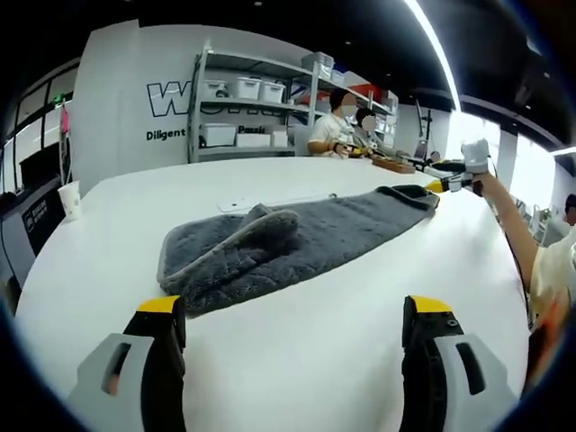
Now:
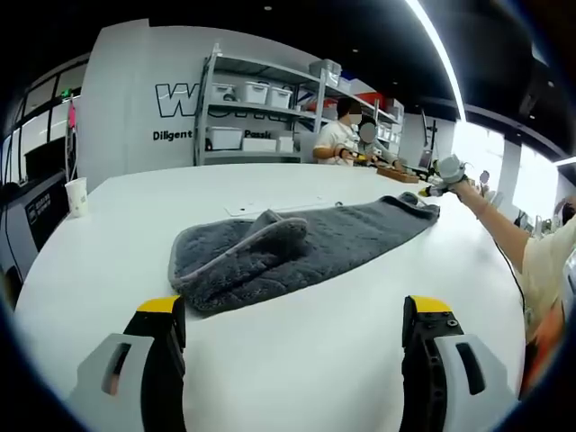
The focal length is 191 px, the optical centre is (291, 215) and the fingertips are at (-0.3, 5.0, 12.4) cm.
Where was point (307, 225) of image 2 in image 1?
[299, 218]
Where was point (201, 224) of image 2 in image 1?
[191, 221]
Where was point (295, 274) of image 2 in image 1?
[287, 270]
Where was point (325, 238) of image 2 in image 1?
[318, 230]
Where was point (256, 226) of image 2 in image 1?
[247, 221]
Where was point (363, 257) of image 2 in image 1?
[358, 250]
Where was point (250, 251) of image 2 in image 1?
[239, 247]
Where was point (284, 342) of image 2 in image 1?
[277, 341]
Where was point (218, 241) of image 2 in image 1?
[207, 238]
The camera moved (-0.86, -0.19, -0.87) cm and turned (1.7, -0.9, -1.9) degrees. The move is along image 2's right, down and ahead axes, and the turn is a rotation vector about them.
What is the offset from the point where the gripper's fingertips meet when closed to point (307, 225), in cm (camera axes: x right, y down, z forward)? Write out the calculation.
Same point in image 1: (299, 218)
Lens distortion: small
Without the rotation = (299, 218) rotated by (-1.7, 0.9, 1.9) degrees = (302, 224)
Disparity in x = 302 - 307 = -5 px, too small to triangulate
Depth ≈ 23.7 cm
Right of the camera = (x - centre x) × depth / focal length = (307 - 291) × 23.7 / 191 = 2.0 cm
Down from the camera = (y - centre y) × depth / focal length = (225 - 215) × 23.7 / 191 = 1.2 cm
From the fingertips = (right, down, depth) - fingertips = (2.0, 1.2, 23.7) - (-0.3, 5.0, 12.4) = (2.3, -3.8, 11.3) cm
Is that point where the fingertips would close? no
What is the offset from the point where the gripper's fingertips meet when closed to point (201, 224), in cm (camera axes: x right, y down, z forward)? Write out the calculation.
Same point in image 1: (191, 221)
Lens distortion: small
Without the rotation = (191, 221) rotated by (-1.7, 0.9, 1.9) degrees = (194, 223)
Disparity in x = 194 - 201 = -7 px, too small to triangulate
Depth ≈ 28.7 cm
Right of the camera ≈ -14.8 cm
Down from the camera ≈ 1.5 cm
From the fingertips = (right, down, depth) - fingertips = (-14.8, 1.5, 28.7) - (-0.3, 5.0, 12.4) = (-14.5, -3.5, 16.3) cm
Is that point where the fingertips would close? no
